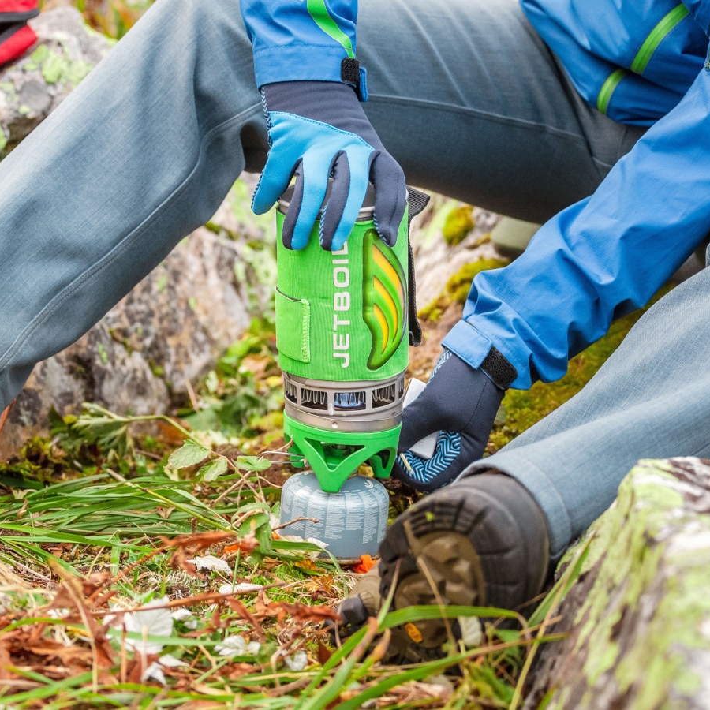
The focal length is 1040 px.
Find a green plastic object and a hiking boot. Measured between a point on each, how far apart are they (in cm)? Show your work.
Green plastic object: at (344, 341), depth ≈ 91.7 cm
Hiking boot: at (461, 560), depth ≈ 70.2 cm
Difference across the image ≈ 16.4 cm
Depth difference = 91.7 − 70.2 = 21.5 cm
Total distance = √(difference across the image² + depth difference²) = √(16.4² + 21.5²) = 27.0 cm
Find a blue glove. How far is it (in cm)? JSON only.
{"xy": [323, 155], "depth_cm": 91.9}
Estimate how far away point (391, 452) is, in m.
0.980
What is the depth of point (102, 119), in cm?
99.5
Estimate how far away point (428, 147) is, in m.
1.167
